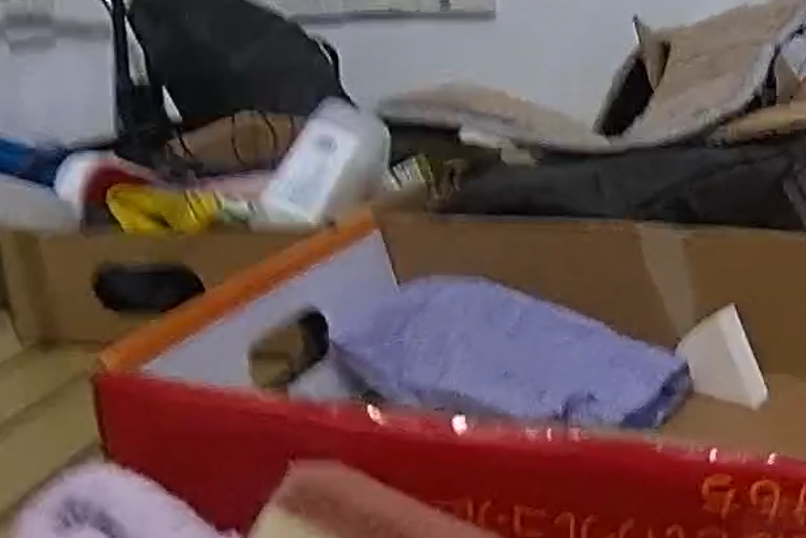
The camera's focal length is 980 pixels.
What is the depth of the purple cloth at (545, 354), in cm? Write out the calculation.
Physical span ≈ 14.4 cm
Edge pixels: (342, 331), (687, 371)
Apparent span = √((687 − 342)² + (371 − 331)²) = 347 px
Distance = focal length × physical span / apparent span = 980 × 14.4 / 347 = 40.7 cm
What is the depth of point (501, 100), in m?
0.650
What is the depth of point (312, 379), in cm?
38.9
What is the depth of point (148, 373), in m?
0.290
